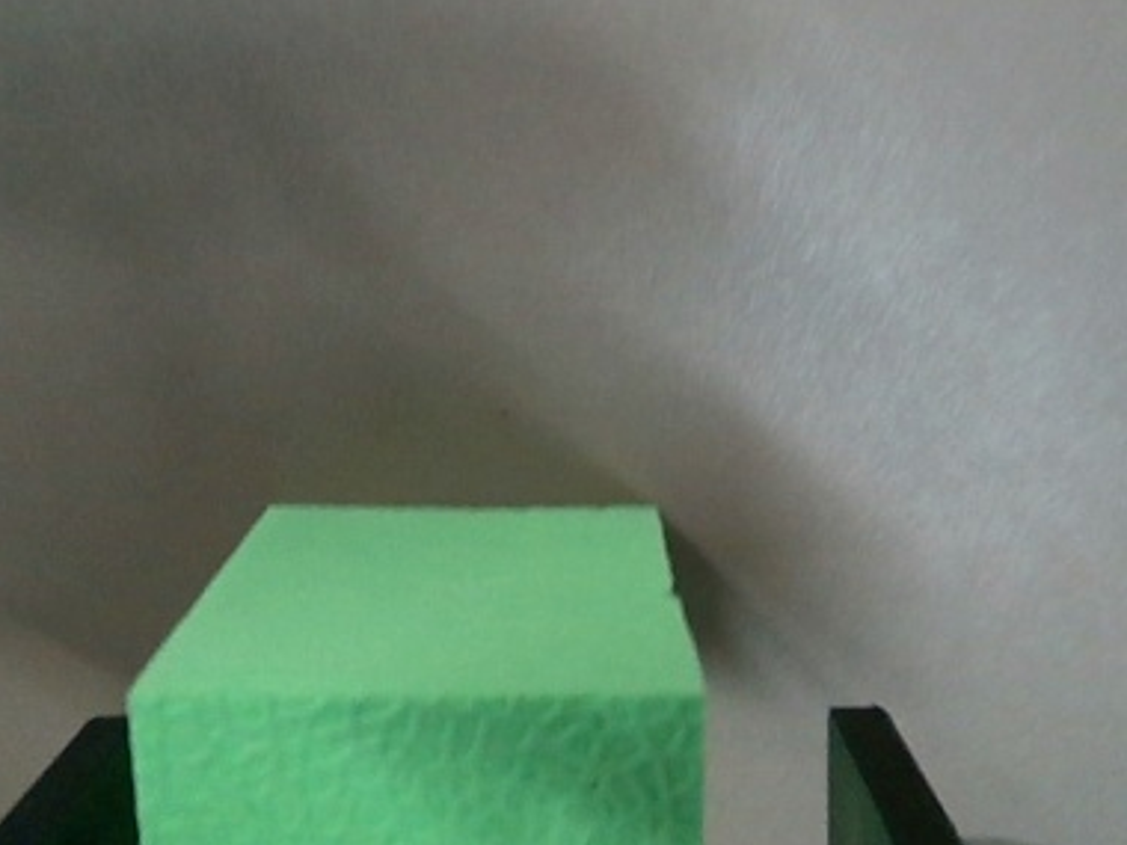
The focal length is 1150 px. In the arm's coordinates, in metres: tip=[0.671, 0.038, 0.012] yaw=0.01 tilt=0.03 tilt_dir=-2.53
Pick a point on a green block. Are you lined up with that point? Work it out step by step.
Green block: pixel (419, 781)
Spot straight below the gripper: (495, 724)
Offset right in the picture ≈ -0.004 m
Offset up in the picture ≈ 0.017 m, after correcting for the viewing angle (in raw pixels, the point is below the landing spot)
Picture right, in the arm's axes = (cos(yaw), sin(yaw)) = (cos(0.01), sin(0.01)) = (1.000, 0.010)
Picture up, in the arm's axes = (-sin(yaw), cos(yaw)) = (-0.010, 1.000)
Move = offset right × picture right + offset up × picture up = -0.004 × (1.000, 0.010) + 0.017 × (-0.010, 1.000) = (-0.004, 0.017) m
Target = tip + move = (0.671, 0.038) + (-0.004, 0.017) = (0.667, 0.055) m
Distance to move = √((-0.004)² + 0.017²) = 0.017 m
Lined up (within 0.02 m)? 0.017 < 0.02, so yes
